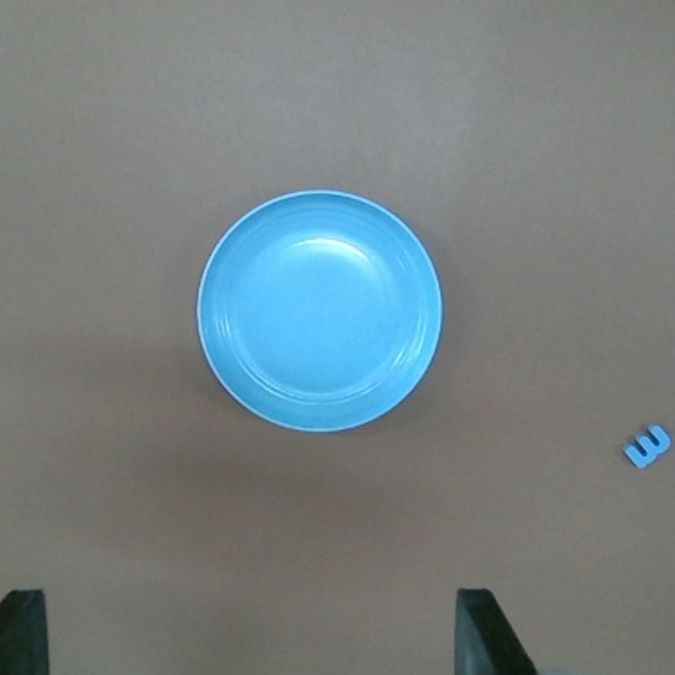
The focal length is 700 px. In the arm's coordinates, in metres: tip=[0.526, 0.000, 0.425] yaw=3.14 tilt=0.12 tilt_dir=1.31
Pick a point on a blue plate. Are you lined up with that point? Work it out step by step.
Blue plate: at (321, 308)
Spot straight below the gripper: (300, 313)
Offset right in the picture ≈ 0.017 m
Offset up in the picture ≈ 0.003 m
Picture right, in the arm's axes = (cos(yaw), sin(yaw)) = (cos(3.14), sin(3.14)) = (-1.000, 0.002)
Picture up, in the arm's axes = (-sin(yaw), cos(yaw)) = (-0.002, -1.000)
Move = offset right * picture right + offset up * picture up = 0.017 * (-1.000, 0.002) + 0.003 * (-0.002, -1.000) = (-0.017, -0.003) m
Target = tip + move = (0.526, 0.000) + (-0.017, -0.003) = (0.509, -0.003) m
Distance to move = sqrt((-0.017)^2 + (-0.003)^2) = 0.017 m
Lined up (within 0.02 m)? 0.017 < 0.02, so yes
